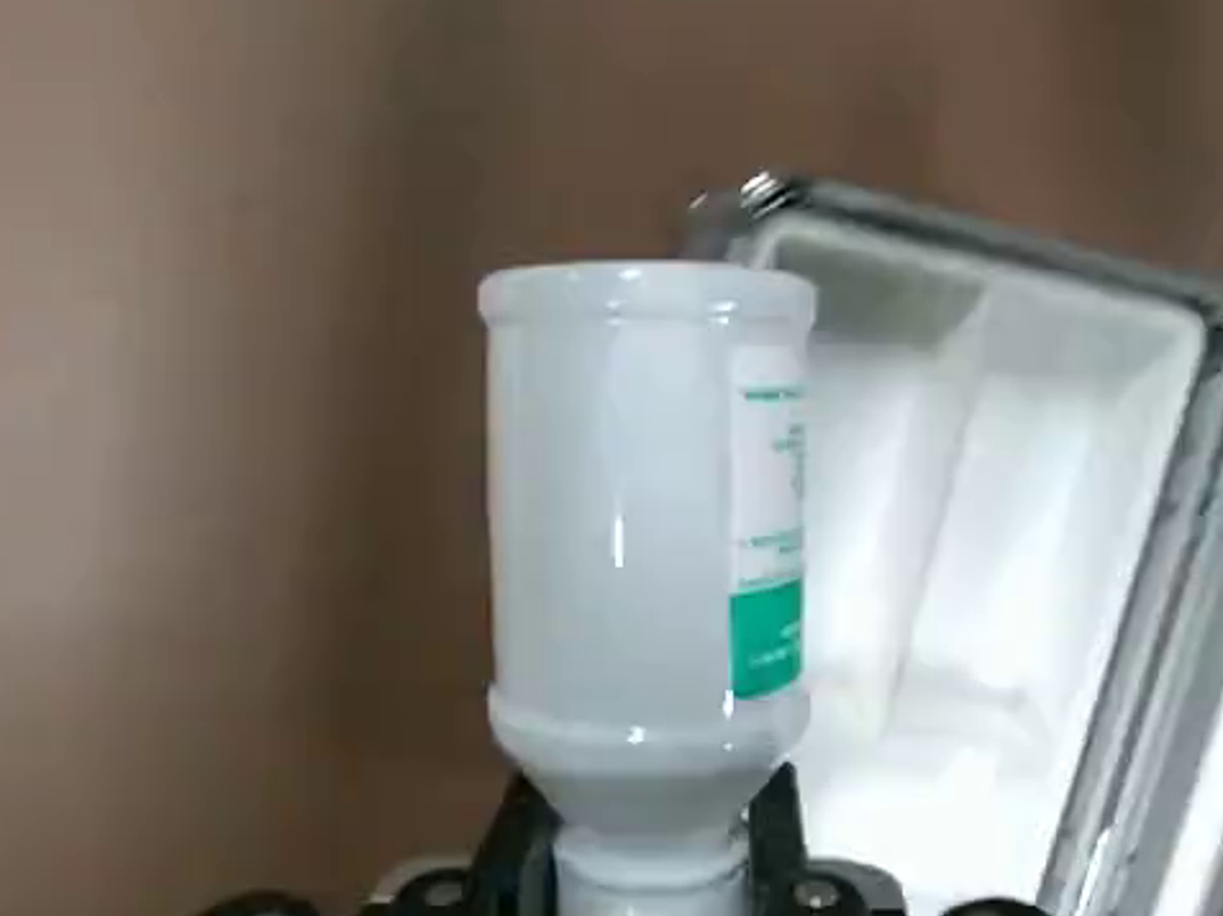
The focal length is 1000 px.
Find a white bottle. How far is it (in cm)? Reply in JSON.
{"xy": [647, 378], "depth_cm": 11.9}
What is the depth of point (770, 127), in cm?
37.0
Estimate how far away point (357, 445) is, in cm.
36.9
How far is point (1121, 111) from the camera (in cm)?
39.3
